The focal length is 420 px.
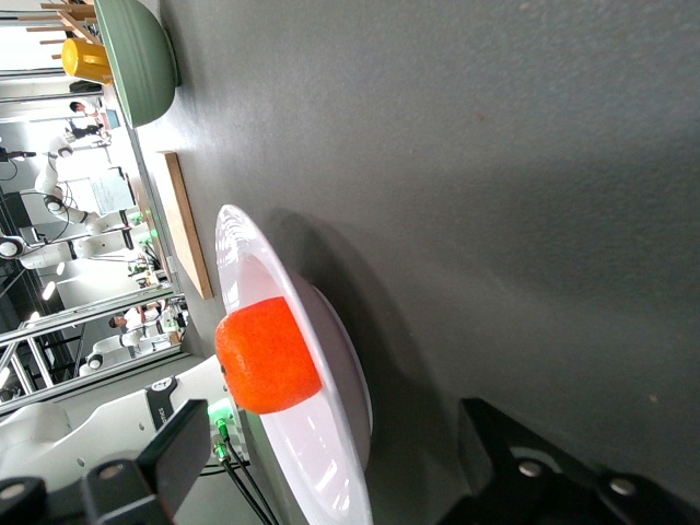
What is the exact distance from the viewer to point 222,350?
220mm

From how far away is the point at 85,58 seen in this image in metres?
0.78

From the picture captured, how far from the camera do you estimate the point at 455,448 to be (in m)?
0.16

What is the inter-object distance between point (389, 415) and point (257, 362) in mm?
70

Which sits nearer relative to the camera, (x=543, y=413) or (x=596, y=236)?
(x=596, y=236)

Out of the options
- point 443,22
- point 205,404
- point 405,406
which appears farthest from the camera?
point 405,406

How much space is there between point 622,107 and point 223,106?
0.967 feet

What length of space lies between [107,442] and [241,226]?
2.306 feet

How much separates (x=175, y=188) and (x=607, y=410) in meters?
0.64

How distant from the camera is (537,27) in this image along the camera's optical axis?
8.9cm

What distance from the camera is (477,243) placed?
0.399ft

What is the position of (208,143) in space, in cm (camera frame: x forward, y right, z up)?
(39.7, -13.6, 11.3)

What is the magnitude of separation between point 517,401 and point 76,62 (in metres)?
0.95

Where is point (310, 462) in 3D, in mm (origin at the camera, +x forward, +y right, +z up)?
(285, -29, -134)

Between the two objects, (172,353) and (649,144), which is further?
(172,353)

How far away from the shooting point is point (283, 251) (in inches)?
11.14

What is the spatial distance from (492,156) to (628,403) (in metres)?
0.07

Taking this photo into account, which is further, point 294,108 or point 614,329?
point 294,108

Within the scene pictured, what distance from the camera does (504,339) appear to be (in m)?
0.12

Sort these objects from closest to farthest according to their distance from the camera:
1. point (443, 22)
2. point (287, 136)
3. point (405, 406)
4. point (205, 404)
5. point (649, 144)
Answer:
1. point (649, 144)
2. point (443, 22)
3. point (205, 404)
4. point (405, 406)
5. point (287, 136)

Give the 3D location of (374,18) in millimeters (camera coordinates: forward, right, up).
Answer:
(134, 7, 79)

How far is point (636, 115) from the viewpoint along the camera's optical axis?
0.252 feet

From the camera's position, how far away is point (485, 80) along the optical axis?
0.10 metres
